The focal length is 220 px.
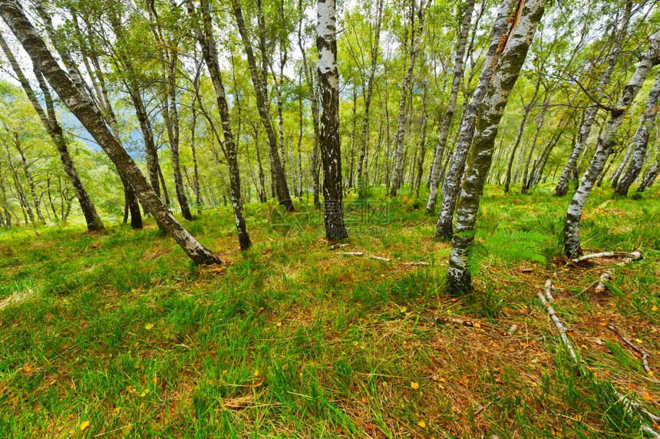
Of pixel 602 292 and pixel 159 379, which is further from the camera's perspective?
pixel 602 292

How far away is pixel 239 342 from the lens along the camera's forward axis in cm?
240

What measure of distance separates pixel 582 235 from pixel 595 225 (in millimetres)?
1075

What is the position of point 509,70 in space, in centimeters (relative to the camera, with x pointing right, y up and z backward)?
(177, 147, -215)

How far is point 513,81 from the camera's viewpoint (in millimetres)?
2145

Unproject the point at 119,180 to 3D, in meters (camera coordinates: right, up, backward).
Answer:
(-23.46, 4.32, -24.36)

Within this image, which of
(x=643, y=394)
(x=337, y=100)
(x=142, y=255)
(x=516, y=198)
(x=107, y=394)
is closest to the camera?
(x=643, y=394)

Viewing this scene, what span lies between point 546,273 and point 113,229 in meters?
13.5

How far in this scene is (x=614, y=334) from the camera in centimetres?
207

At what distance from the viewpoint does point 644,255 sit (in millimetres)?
3066

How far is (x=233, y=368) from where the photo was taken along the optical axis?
6.96ft

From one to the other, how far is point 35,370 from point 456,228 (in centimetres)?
485

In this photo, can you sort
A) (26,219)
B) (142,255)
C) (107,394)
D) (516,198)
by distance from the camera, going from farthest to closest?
(26,219), (516,198), (142,255), (107,394)

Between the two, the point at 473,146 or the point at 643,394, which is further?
the point at 473,146

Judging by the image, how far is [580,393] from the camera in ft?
5.16

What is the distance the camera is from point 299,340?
2377mm

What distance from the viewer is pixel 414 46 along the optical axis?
8.71 m

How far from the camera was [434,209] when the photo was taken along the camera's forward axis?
7.57m

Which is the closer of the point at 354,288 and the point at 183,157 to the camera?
the point at 354,288

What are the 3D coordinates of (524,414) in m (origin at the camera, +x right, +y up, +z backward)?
(1.32, -1.33, -1.49)

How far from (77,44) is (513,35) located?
898cm

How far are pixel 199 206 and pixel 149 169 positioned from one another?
3221 millimetres

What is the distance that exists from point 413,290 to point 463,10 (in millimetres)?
9881
